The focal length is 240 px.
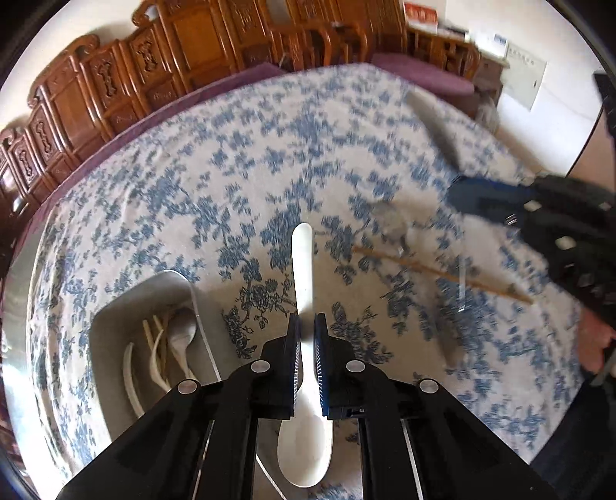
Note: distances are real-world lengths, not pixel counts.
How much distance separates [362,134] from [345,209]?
0.149m

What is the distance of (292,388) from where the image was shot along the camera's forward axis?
7.1cm

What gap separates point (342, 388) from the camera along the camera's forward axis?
72mm

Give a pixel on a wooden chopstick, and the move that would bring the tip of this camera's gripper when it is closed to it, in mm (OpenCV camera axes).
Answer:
(443, 274), offset (124, -23, 60)

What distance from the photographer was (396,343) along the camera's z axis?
169 millimetres

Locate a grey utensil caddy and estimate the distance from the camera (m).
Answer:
[126,307], 0.159 m

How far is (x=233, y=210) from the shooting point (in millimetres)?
245

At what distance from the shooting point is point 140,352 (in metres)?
0.174

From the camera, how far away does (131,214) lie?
0.876 feet

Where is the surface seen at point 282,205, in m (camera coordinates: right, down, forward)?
(-0.026, -0.059, 0.242)

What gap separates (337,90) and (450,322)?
1.485ft

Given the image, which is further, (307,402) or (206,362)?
(206,362)

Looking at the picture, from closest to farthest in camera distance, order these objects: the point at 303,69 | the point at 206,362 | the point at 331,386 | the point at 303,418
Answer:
the point at 331,386
the point at 303,418
the point at 206,362
the point at 303,69

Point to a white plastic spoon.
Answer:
(304, 346)

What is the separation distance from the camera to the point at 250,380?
7.2 cm

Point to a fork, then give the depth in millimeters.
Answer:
(395,234), 214 millimeters

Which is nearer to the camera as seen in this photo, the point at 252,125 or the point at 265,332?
the point at 265,332

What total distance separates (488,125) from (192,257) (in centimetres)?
182.2

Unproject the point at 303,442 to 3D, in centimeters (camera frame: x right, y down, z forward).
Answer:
(-0.3, 10.5, 10.8)

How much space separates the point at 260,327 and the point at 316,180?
6.56 inches

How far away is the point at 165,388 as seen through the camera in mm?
141

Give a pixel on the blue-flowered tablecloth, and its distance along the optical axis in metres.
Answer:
(192, 199), 0.259 metres
